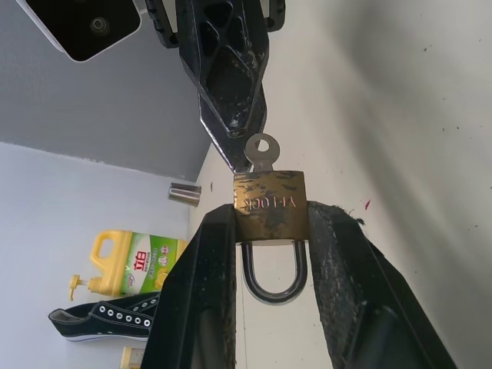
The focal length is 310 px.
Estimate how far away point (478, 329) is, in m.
0.103
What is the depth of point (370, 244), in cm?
7.2
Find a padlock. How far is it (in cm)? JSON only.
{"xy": [270, 203], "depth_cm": 9.4}
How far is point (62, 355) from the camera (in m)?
0.553
